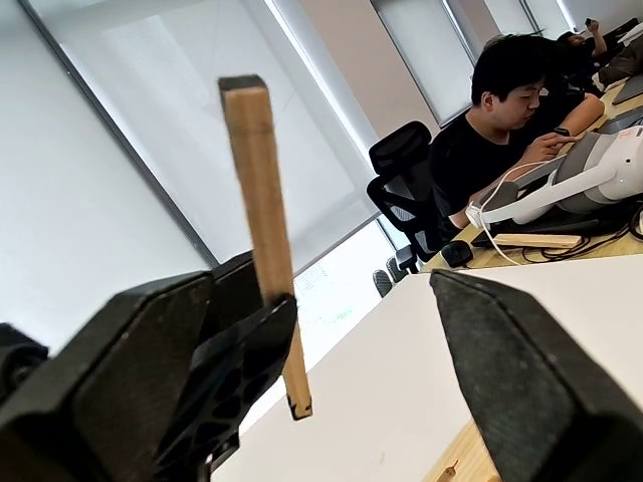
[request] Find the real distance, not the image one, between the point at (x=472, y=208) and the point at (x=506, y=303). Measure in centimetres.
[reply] Around 66.0 centimetres, point to point.
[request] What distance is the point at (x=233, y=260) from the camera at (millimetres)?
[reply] About 145 millimetres from the camera.
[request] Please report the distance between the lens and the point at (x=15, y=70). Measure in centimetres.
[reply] That's 124.9 centimetres.
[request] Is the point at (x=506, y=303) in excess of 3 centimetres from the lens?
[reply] Yes
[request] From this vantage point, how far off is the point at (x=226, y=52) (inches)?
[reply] Around 65.4 inches.
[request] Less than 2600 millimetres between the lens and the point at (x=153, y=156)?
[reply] Yes
